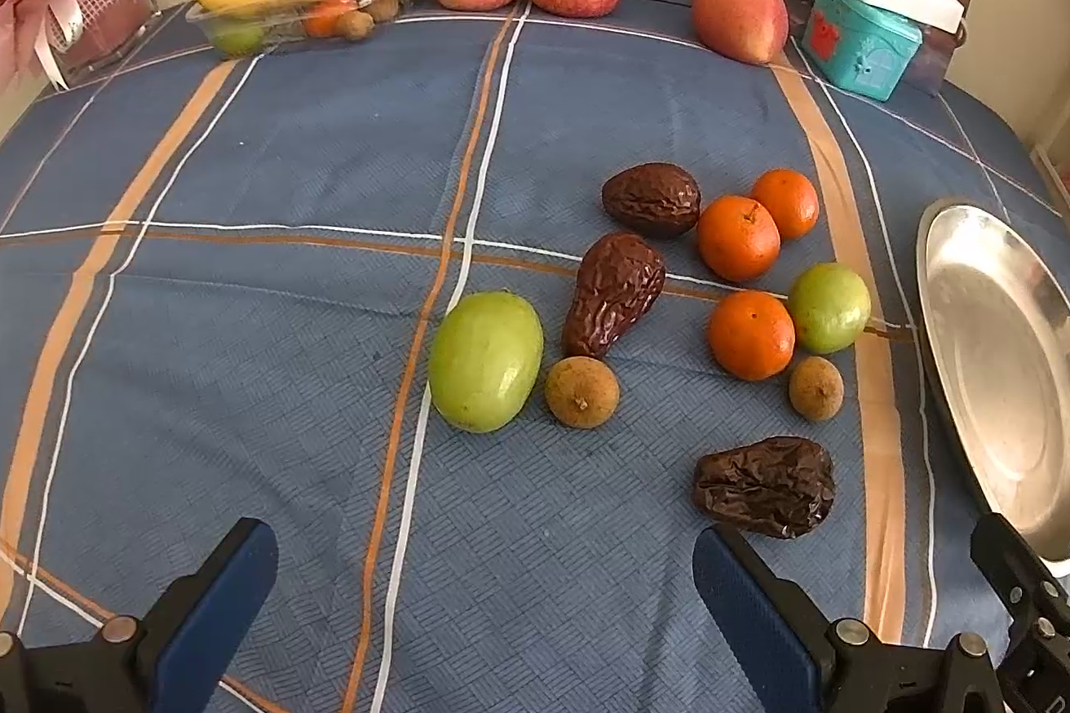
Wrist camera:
Query: Suppose the picture is reflected across a vertical line. Would the large green fruit at <483, 362> then sit to the right or left of the big green fruit at <828, 299>?
Result: right
Query: Along the image's horizontal, which way should someone push the big green fruit at <828, 299> to move it toward the large green fruit at <483, 362>, right or left?
Result: left
